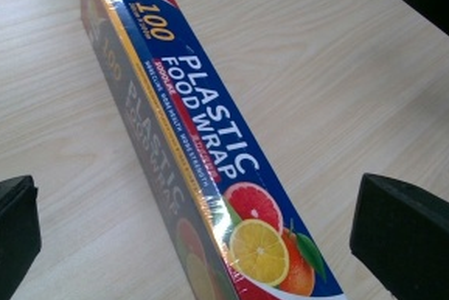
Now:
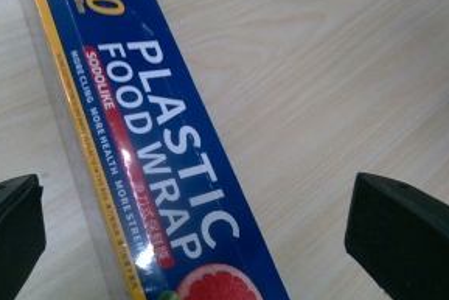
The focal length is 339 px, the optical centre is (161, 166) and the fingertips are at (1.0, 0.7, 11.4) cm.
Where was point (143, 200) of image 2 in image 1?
[199, 144]
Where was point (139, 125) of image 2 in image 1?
[191, 103]
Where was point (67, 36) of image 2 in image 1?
[142, 52]
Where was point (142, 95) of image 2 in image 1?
[191, 87]
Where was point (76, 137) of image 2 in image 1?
[152, 112]
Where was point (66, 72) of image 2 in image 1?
[143, 73]
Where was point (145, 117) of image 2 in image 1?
[194, 99]
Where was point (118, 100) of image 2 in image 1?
[177, 89]
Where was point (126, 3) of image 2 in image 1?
[175, 33]
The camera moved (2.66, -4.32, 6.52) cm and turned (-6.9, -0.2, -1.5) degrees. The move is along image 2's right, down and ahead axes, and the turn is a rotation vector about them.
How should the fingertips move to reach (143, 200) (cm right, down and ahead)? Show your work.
Match in image 1: (199, 144)
Lens distortion: small
Corrected for the turn = (199, 144) rotated by (6.9, 0.2, 1.5) degrees = (202, 104)
Shift in y = 104 - 200 = -96 px
Pixels from centre = 104 - 166 = -62 px
Depth = (focal length · move down - pixels from centre · move ahead) / shift = (339 · (-4.32) - (-62) · 6.52) / (-96) = (-1464.48 - (-404.24)) / (-96) = -1060.24 / (-96) = 11.0 cm
Right of the camera = (x - centre x) · depth / focal length = (143 - 161) · 11.0 / 339 = -0.6 cm
Down from the camera = (y - centre y) · depth / focal length = (200 - 166) · 11.0 / 339 = 1.1 cm
From the fingertips = (right, down, depth) - fingertips = (-0.6, 1.1, 11.0) - (1.0, 0.7, 11.4) = (-1.6, 0.4, -0.4) cm
Would closing now pinch that exact spot? yes
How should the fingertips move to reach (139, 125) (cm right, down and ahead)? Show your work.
Match in image 1: (191, 103)
Lens distortion: small
Corrected for the turn = (191, 103) rotated by (6.9, 0.2, 1.5) degrees = (195, 60)
Shift in y = 60 - 125 = -65 px
Pixels from centre = 60 - 166 = -106 px
Depth = (focal length · move down - pixels from centre · move ahead) / shift = (339 · (-4.32) - (-106) · 6.52) / (-65) = (-1464.48 - (-691.12)) / (-65) = -773.36 / (-65) = 11.9 cm
Right of the camera = (x - centre x) · depth / focal length = (139 - 161) · 11.9 / 339 = -0.8 cm
Down from the camera = (y - centre y) · depth / focal length = (125 - 166) · 11.9 / 339 = -1.4 cm
From the fingertips = (right, down, depth) - fingertips = (-0.8, -1.4, 11.9) - (1.0, 0.7, 11.4) = (-1.8, -2.1, 0.5) cm
Would closing now pinch that exact spot? no
